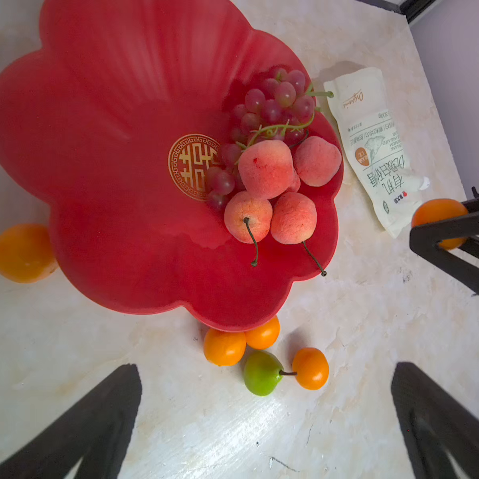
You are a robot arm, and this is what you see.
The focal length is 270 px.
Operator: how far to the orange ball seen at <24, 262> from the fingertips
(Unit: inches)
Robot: 5.8in
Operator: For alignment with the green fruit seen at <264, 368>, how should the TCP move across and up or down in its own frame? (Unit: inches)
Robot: right by 0.1in, down by 4.0in
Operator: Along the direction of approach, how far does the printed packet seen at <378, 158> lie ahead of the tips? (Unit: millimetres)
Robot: 321mm
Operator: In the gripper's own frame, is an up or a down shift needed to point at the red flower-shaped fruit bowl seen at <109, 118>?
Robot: up
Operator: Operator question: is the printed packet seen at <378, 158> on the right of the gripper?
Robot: yes
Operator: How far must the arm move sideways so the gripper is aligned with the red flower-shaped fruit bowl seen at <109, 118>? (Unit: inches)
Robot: left by 4.4in
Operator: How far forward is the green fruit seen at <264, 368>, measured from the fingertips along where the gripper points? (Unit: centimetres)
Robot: 8.3cm
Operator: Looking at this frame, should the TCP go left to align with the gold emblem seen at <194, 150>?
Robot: yes
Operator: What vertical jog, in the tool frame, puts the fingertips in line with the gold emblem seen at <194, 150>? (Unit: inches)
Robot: up by 1.5in
